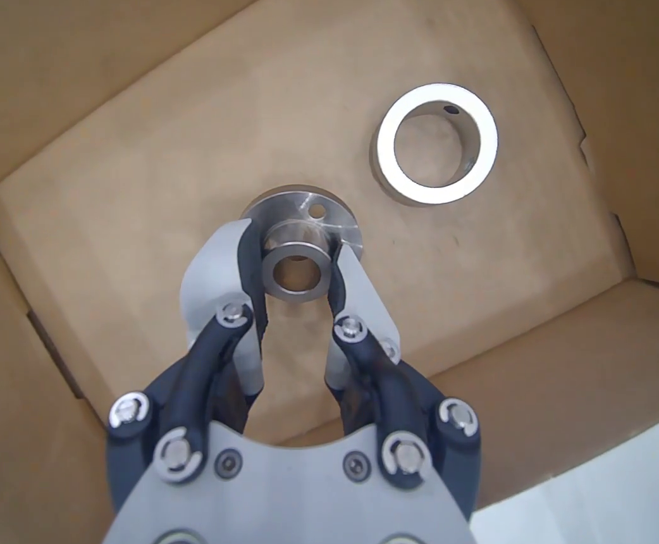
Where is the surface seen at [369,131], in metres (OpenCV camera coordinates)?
(0.019, -0.065, 0.139)

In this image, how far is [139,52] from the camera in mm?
118

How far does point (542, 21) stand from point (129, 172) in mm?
202

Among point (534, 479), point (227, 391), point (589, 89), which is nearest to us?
point (227, 391)

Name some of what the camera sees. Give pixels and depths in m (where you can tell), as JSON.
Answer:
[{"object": "ring", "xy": [388, 145]}, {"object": "flanged bushing", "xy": [284, 202], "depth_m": 0.119}]

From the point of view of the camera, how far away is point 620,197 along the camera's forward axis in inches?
5.51

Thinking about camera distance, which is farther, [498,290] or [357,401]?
[498,290]

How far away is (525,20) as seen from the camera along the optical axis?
130 millimetres

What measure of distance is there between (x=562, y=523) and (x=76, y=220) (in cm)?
32.9

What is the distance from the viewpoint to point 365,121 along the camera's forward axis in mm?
138

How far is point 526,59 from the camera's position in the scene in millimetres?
134

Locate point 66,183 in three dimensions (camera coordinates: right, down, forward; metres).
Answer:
(-0.138, -0.046, 0.138)

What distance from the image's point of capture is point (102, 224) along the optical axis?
143 mm

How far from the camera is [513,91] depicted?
0.137 m

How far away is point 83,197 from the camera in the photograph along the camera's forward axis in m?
0.140

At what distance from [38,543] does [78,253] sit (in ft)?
0.449

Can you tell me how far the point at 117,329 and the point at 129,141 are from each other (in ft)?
0.331
